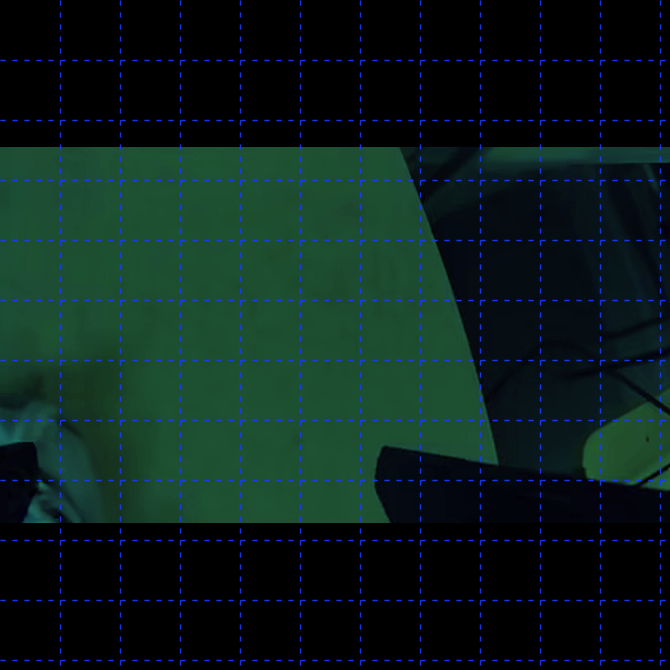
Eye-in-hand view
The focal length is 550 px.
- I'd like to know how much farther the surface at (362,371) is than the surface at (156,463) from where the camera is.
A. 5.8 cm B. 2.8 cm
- A
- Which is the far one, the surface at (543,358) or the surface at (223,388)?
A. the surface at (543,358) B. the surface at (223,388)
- A
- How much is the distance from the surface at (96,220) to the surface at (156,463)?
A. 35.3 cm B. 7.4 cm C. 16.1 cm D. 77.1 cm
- C
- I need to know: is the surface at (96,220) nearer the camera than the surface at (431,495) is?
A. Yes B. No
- B
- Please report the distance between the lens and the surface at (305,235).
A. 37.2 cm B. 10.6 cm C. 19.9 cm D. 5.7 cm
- A
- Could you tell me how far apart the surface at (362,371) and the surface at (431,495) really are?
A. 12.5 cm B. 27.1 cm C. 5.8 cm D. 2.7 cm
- B
